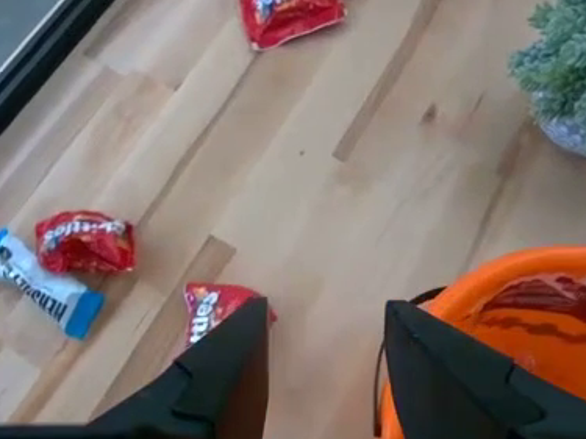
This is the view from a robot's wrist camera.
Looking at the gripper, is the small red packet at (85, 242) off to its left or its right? Left
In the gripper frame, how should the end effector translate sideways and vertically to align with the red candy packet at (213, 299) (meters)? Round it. 0.05 m left; 0.09 m down
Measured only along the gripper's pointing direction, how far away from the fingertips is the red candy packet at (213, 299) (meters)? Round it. 0.19 m
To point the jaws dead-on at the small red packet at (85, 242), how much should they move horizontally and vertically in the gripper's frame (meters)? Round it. 0.14 m left; 0.06 m down
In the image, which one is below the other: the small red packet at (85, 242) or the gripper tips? The gripper tips
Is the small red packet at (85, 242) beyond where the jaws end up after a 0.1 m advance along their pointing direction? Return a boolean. True
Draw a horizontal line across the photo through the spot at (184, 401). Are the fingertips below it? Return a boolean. False
